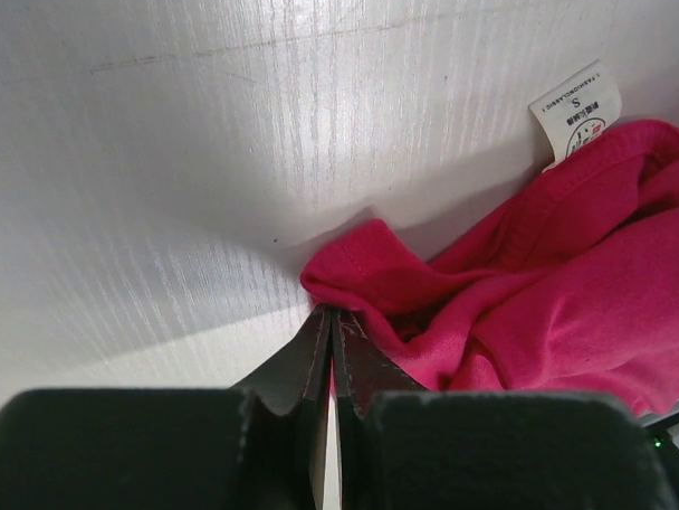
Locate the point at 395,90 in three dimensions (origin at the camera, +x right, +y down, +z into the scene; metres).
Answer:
(0.015, -0.043, 0.115)

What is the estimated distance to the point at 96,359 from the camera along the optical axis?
14.0 centimetres

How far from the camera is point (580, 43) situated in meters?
0.126

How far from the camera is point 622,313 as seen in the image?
5.12 inches

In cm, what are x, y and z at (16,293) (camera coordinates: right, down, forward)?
(-8.6, 1.0, 11.4)

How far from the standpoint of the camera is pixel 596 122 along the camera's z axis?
0.447 feet

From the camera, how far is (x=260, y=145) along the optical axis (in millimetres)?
112

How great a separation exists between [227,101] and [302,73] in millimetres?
19

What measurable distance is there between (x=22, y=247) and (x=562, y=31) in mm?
153

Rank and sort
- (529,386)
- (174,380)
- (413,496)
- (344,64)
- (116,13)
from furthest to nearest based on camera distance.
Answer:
1. (174,380)
2. (529,386)
3. (344,64)
4. (116,13)
5. (413,496)

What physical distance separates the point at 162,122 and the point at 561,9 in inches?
4.21

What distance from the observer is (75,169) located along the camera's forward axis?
99 millimetres

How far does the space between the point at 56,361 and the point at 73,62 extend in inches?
3.68

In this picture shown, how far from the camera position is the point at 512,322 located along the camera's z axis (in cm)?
12.9

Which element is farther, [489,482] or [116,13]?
[116,13]

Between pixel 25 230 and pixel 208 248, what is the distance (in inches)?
1.74

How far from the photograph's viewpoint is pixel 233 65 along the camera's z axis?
9.7 cm

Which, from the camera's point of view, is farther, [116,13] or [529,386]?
[529,386]

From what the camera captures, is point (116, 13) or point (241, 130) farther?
point (241, 130)

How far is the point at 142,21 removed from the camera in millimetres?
86

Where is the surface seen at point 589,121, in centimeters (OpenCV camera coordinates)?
(7.7, -4.1, 13.5)

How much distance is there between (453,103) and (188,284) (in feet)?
0.310

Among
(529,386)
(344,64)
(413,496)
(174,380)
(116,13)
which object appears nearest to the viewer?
(413,496)
